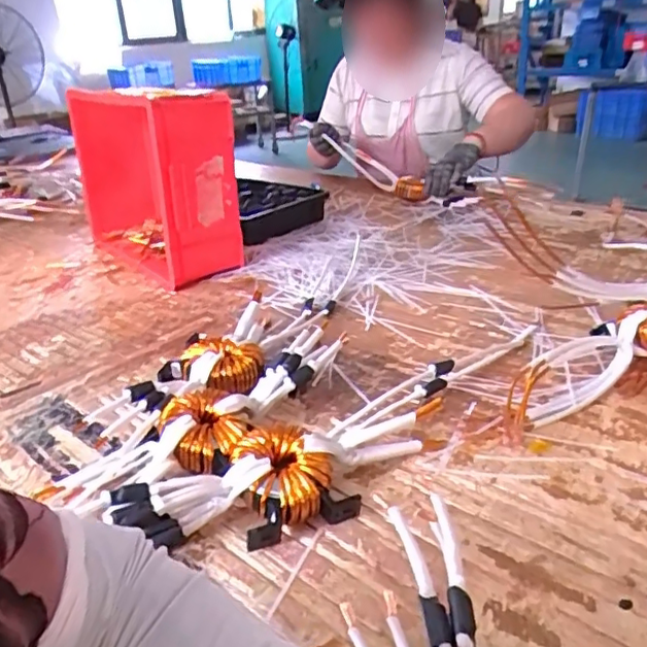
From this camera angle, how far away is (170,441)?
0.585 meters

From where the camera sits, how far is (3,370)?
0.800m

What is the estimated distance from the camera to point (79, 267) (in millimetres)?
1147

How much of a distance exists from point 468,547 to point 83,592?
1.022 ft

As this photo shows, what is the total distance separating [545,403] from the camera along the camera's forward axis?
666 millimetres

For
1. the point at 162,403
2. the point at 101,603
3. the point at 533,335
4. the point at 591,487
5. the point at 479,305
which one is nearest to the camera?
the point at 101,603

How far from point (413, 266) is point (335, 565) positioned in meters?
0.614

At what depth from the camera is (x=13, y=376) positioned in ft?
2.567

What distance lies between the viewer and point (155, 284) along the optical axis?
103.1cm

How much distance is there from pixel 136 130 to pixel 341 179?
0.590 meters

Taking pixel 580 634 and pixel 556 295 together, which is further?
pixel 556 295

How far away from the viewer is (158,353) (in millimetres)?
813

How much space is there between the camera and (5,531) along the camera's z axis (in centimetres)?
27.4

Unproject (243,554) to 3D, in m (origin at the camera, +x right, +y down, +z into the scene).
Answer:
(-0.065, 0.190, 0.507)

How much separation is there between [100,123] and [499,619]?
3.855 ft

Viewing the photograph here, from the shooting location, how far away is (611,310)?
0.784m

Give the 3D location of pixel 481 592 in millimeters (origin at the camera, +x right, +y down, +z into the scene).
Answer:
(118, 201, 462)

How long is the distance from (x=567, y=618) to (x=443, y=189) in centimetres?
102.2

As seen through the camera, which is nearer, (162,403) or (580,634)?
(580,634)

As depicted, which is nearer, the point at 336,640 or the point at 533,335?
the point at 336,640

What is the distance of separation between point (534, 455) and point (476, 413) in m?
0.079

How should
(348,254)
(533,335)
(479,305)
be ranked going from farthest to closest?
(348,254)
(479,305)
(533,335)

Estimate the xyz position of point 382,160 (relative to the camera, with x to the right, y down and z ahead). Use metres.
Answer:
(0.141, -0.389, 1.474)
